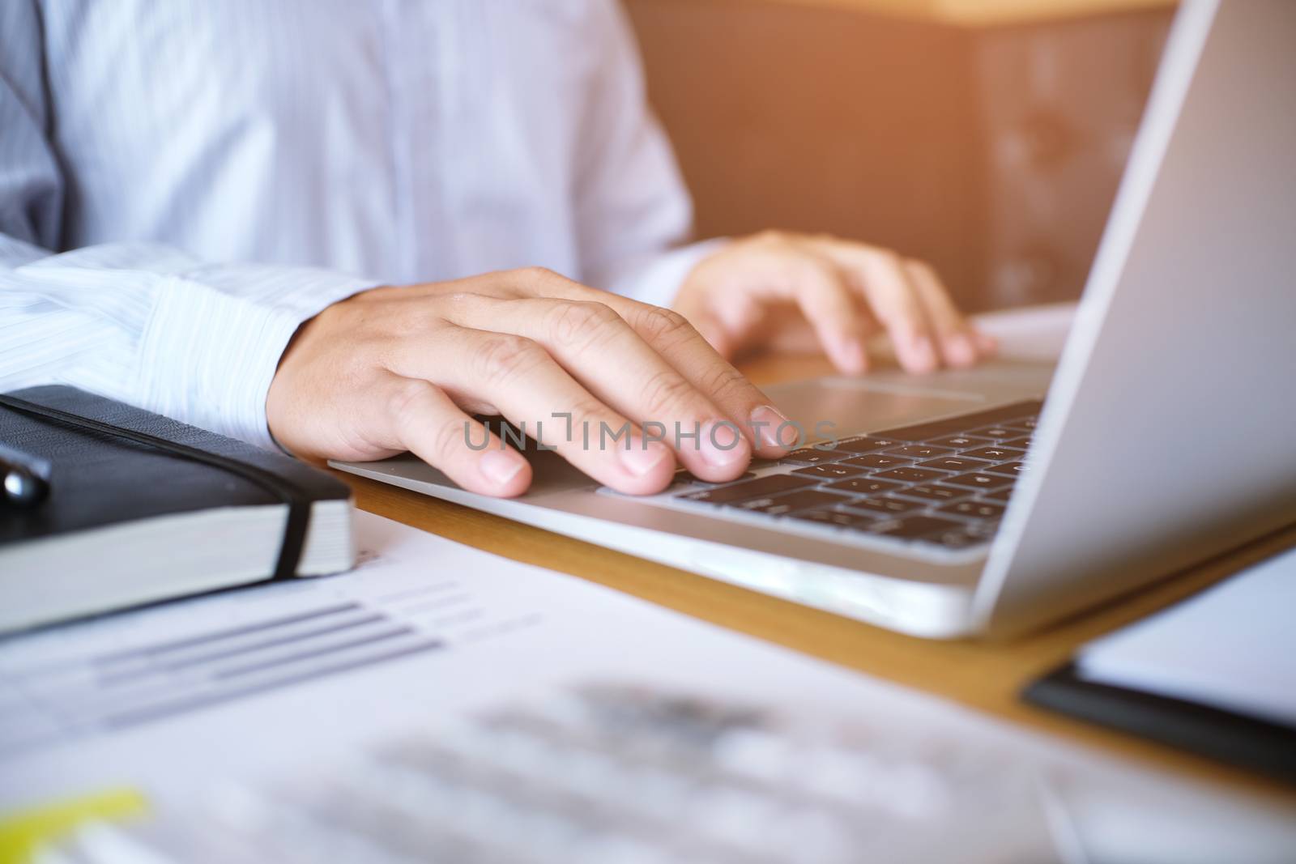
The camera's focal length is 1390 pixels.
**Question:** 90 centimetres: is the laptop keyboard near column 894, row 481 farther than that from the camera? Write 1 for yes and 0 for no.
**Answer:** 0

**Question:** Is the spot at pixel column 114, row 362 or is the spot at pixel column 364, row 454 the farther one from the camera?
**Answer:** The spot at pixel column 114, row 362

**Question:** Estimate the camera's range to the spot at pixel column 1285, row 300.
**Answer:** About 42.9 centimetres

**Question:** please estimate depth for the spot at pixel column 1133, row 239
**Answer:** About 35.3 centimetres

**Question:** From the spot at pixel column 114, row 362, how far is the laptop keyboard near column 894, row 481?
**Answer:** About 37.7 centimetres

